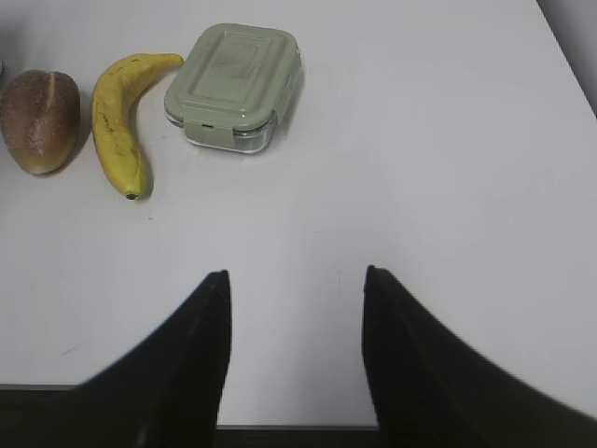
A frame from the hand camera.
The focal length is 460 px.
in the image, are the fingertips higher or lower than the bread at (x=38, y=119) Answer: lower
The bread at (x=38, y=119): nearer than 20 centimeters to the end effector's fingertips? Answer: nope
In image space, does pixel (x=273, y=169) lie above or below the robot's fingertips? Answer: above
